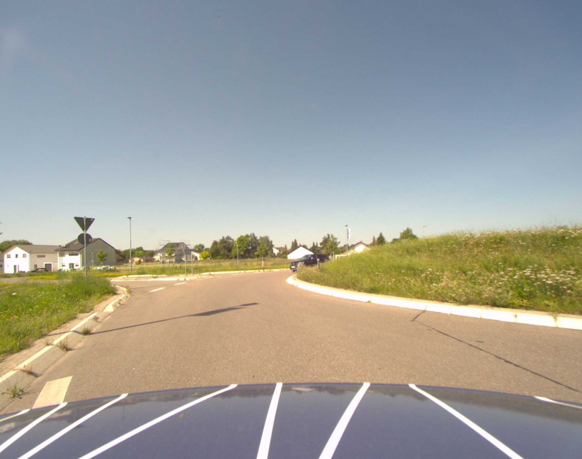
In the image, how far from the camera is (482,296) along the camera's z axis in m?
5.84

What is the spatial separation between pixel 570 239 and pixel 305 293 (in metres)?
8.55

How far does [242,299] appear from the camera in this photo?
9142 mm

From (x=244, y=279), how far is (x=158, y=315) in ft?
34.3

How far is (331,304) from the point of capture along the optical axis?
7.67 meters

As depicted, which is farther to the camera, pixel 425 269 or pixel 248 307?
pixel 425 269

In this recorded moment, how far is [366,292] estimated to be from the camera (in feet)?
26.3

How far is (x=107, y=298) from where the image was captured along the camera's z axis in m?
9.29

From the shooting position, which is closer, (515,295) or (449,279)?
(515,295)

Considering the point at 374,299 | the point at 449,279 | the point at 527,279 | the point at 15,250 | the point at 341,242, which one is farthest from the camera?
the point at 15,250

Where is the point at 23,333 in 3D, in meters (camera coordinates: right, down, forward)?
(-5.20, 2.00, 4.60)

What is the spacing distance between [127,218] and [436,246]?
98.5 ft

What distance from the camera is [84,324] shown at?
19.1 ft

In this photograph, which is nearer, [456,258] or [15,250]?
[456,258]

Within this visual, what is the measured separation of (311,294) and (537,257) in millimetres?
7345

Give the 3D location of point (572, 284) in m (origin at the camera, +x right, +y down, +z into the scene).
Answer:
(5.70, 1.14, 5.42)

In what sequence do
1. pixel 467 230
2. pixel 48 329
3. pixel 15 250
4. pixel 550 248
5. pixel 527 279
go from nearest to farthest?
pixel 48 329, pixel 527 279, pixel 550 248, pixel 467 230, pixel 15 250

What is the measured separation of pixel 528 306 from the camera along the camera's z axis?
541 centimetres

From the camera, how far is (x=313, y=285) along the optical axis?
35.6ft

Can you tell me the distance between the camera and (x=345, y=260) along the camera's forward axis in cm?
1363

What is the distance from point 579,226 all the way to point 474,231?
3758mm

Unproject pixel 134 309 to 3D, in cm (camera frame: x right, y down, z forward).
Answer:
(-509, 259, 792)

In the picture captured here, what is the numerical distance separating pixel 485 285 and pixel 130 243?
32.0 meters
